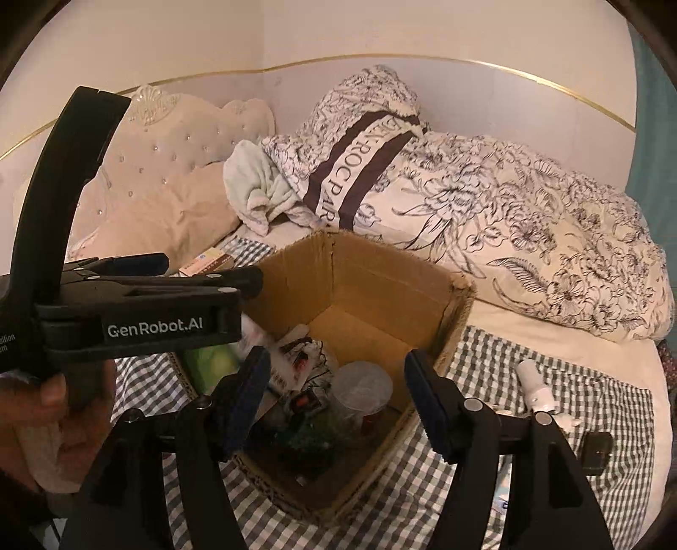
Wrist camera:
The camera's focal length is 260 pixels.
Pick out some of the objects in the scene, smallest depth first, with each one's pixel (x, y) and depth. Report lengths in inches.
- green package: [205, 367]; 7.8 in
- clear plastic cup: [360, 391]; 9.2 in
- white bottle: [538, 397]; 10.2 in
- floral duvet: [536, 237]; 15.0 in
- cardboard box: [370, 301]; 15.1 in
- beige pillow: [180, 219]; 21.2 in
- checkered cloth: [244, 251]; 22.9 in
- light green towel: [256, 190]; 24.9 in

